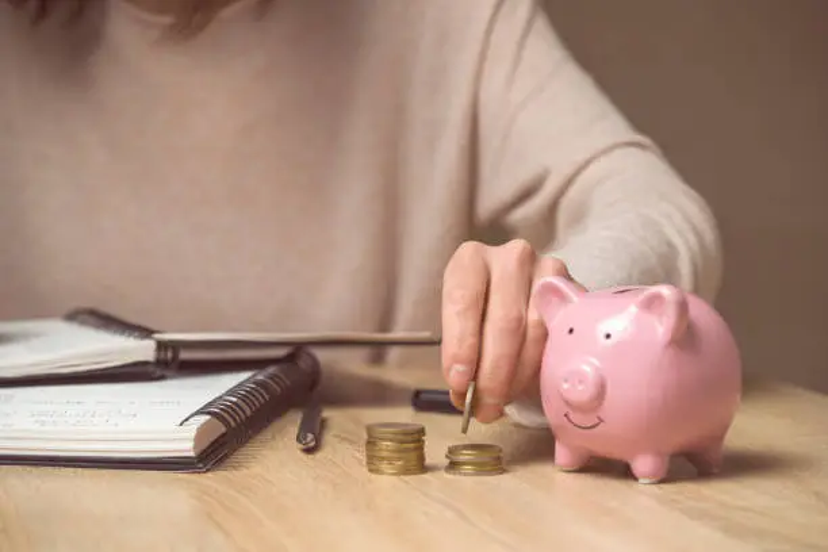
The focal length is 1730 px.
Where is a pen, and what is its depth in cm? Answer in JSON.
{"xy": [310, 428], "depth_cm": 81.6}
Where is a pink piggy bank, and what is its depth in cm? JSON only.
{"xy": [637, 378], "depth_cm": 68.6}
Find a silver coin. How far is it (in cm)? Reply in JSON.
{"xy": [468, 407], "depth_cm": 72.9}
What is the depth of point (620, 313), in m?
0.698
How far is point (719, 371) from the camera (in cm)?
69.9
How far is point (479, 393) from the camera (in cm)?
73.4
